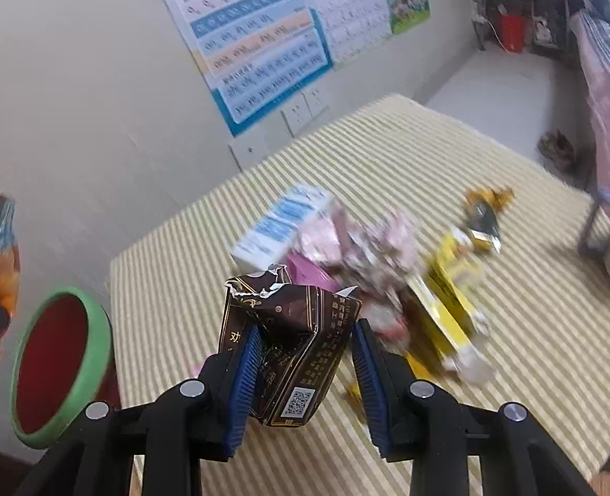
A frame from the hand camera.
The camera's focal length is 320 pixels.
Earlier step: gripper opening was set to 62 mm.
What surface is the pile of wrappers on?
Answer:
A striped tabletop
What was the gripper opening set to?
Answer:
The gripper opening was set to 62 mm.
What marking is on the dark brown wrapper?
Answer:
It has a square black-and-white code printed on it.
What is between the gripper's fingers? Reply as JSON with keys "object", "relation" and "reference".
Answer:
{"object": "dark brown wrapper", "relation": "between", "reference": "gripper fingers"}
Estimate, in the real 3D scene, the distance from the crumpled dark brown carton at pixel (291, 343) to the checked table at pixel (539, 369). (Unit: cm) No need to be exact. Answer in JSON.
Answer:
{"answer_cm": 21}
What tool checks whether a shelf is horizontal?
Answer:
A spirit level
